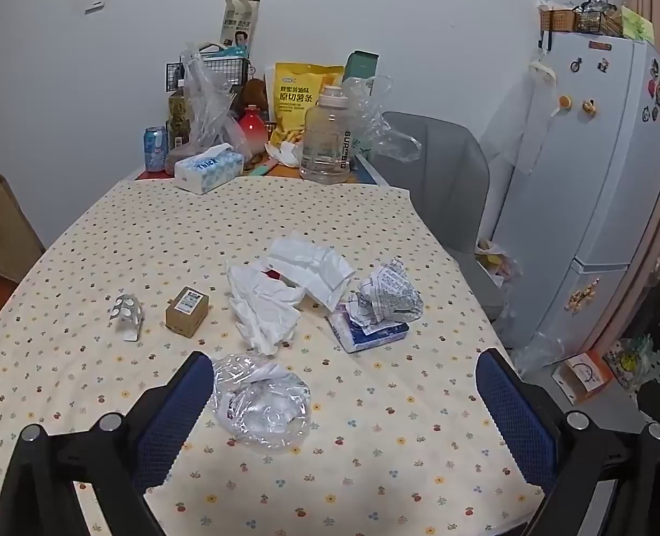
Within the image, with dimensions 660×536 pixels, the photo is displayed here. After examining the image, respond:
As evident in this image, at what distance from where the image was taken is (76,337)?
0.943 feet

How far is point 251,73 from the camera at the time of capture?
38.46 inches

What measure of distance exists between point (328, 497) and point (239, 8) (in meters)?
1.16

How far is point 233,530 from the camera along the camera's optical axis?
6.79 inches

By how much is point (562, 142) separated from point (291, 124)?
1.00 metres

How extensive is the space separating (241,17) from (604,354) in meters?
2.12

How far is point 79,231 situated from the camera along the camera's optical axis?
466 mm

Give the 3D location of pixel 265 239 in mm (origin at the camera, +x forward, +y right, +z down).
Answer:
(513, -103, -45)

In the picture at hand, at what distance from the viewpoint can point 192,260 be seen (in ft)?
1.45

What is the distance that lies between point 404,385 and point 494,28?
1.37 meters

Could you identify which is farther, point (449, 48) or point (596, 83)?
point (449, 48)

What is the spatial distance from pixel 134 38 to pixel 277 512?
1374mm

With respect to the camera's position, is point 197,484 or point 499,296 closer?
point 197,484

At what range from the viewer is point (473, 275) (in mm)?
1064

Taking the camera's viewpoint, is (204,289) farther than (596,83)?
No

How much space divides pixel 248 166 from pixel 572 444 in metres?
0.84

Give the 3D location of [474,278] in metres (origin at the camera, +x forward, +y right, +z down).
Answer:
(1.050, 0.491, 0.037)

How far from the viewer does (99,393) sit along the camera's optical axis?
0.791 ft

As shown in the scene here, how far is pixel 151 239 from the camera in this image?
0.47m

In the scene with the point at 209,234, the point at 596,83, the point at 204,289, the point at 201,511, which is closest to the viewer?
the point at 201,511

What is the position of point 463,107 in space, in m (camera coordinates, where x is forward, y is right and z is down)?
(1.124, 0.528, -0.641)

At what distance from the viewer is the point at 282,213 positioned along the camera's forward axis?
596mm

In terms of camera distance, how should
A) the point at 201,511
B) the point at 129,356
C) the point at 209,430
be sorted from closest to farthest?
the point at 201,511, the point at 209,430, the point at 129,356
